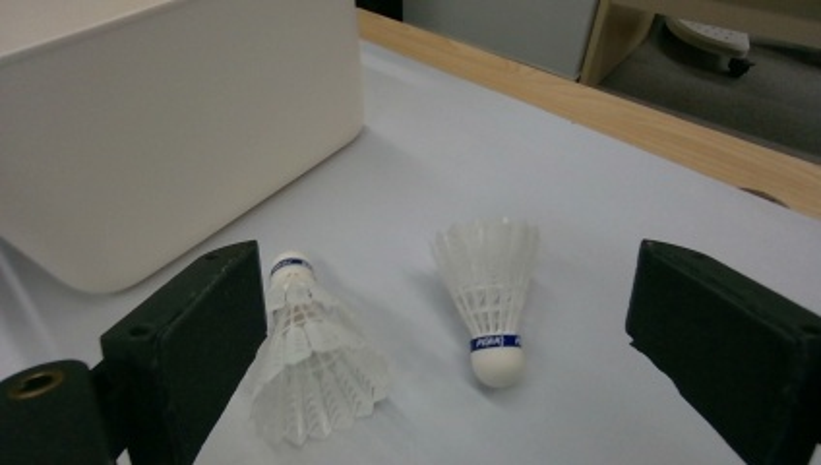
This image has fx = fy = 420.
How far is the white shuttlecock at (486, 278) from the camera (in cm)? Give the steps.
True size ≈ 7.9 cm
Endpoints: (486, 221), (486, 382)
Size in the image = 382 - 221 = 161 px
Distance = focal length * true size / size in the image = 420 * 7.9 / 161 = 20.6 cm
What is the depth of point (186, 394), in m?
0.066
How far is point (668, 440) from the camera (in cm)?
19.5
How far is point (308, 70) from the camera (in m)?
0.275
